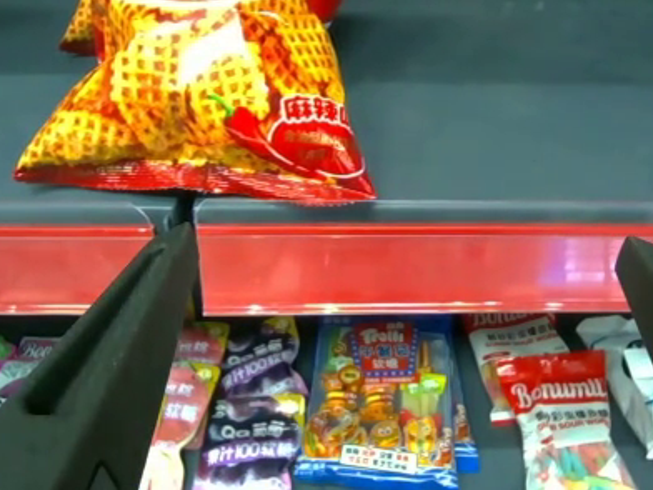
How far does the point at <613, 410> lie from the point of view of this shot? [metres] 0.569 meters
Can you tell if the point at <32, 340> is closer to the camera than the point at <368, 220>? Write 1 for yes and 0 for no. 0
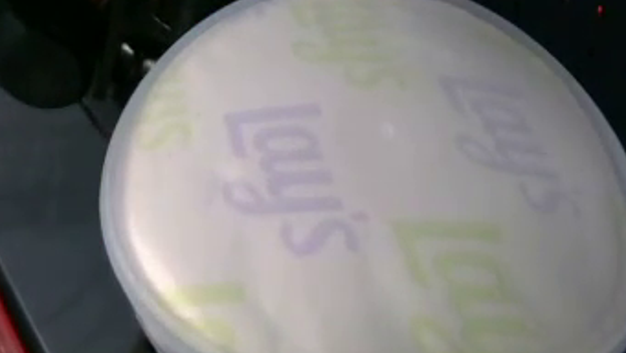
How far does the point at <32, 144> lie from the point of view of this shot? [metres] 0.490 meters
Can you tell if the point at <81, 116> is closer to the camera than the point at <67, 352>? Write 1 for yes and 0 for no. 0
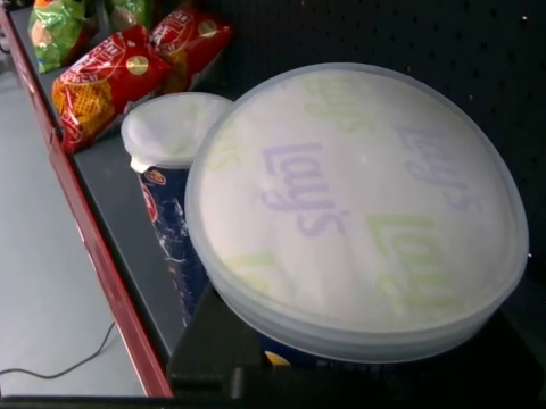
How far does the point at <406, 18> lie from the point of view of this shot? [metres] 0.349 meters
Can you tell if the point at <522, 118> is closer to the camera than the point at <164, 308>? Write 1 for yes and 0 for no. 1
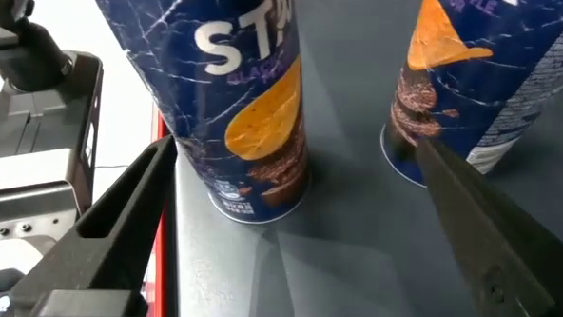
How far does the point at <419, 232> lie from the point of view of this shot? [metres] 0.187 meters
Can you tell if the point at <213, 257> is closer to the camera than the point at <510, 111>? Write 1 for yes and 0 for no. 0
